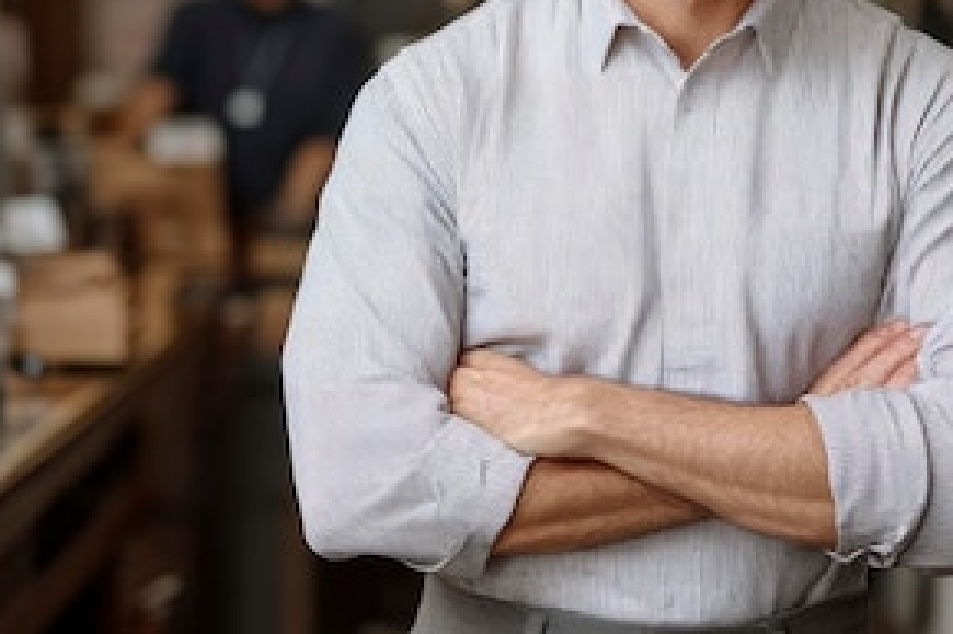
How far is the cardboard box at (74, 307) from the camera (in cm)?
453.5
